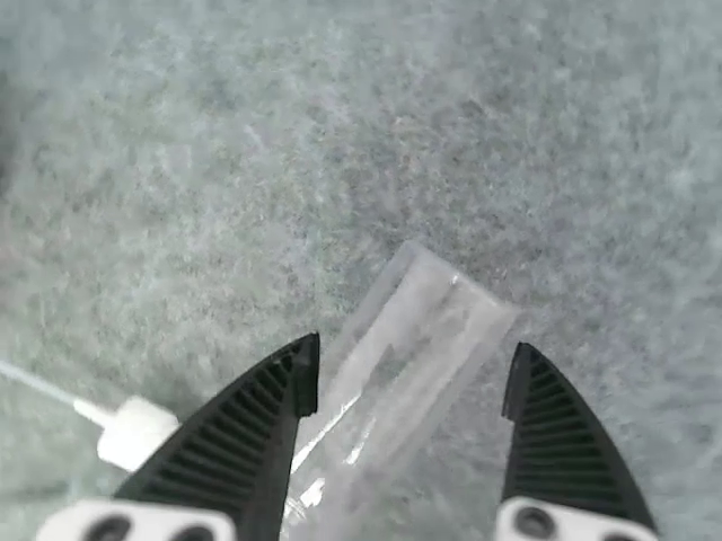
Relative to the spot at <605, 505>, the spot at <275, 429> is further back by 21 mm.
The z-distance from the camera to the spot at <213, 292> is 189 mm.
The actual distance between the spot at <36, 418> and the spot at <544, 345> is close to 194 mm.
